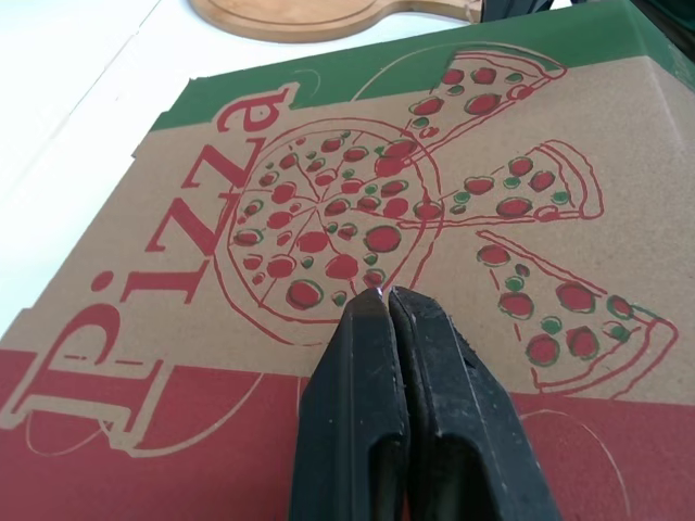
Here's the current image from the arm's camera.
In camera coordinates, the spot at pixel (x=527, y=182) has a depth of 4.8 inches.
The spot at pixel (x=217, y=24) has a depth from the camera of 14.1 inches.
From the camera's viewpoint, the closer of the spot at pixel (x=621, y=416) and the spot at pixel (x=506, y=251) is the spot at pixel (x=621, y=416).
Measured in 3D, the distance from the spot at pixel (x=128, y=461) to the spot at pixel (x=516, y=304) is 4.0 inches.
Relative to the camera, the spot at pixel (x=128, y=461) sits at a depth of 4.2 inches.
